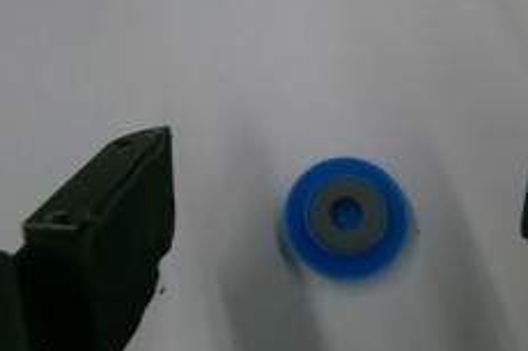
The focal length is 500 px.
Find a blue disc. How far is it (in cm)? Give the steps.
Pixel: (345, 209)
Endpoints: (285, 219), (407, 219)
Apparent size = 407 - 285 = 122 px
Real size ≈ 2.9 cm
Depth = focal length · real size / apparent size = 500 · 2.9 / 122 = 11.9 cm
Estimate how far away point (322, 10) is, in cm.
14.8
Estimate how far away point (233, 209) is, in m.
0.126
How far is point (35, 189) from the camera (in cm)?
13.1
